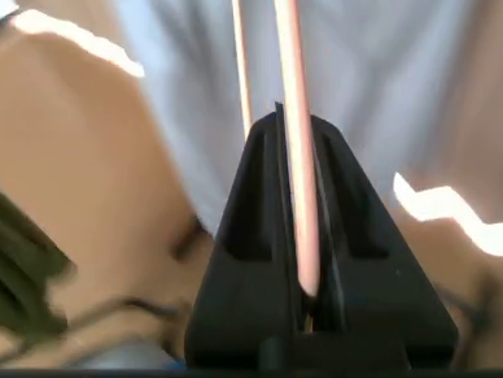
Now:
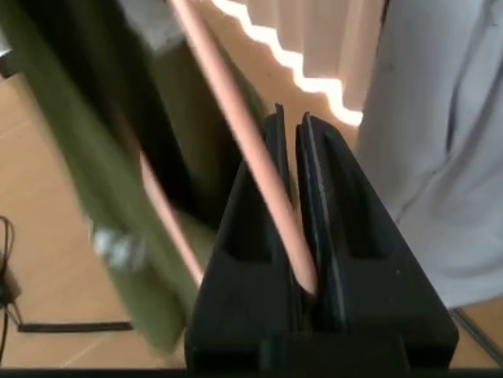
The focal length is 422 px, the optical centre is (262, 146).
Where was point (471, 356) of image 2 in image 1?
hidden
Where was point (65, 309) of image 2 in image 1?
out of view
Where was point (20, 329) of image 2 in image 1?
out of view
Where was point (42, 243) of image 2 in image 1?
out of view
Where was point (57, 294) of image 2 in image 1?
out of view
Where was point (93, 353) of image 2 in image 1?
out of view
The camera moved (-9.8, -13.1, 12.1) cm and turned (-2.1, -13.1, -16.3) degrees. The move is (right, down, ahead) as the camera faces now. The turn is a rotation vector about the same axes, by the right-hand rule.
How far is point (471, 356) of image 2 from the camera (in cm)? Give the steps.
Match in image 1: hidden, so can't triangulate
Depth ≈ 88.3 cm
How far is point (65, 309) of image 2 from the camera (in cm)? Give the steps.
Match in image 1: out of view, so can't triangulate
Depth ≈ 107.8 cm
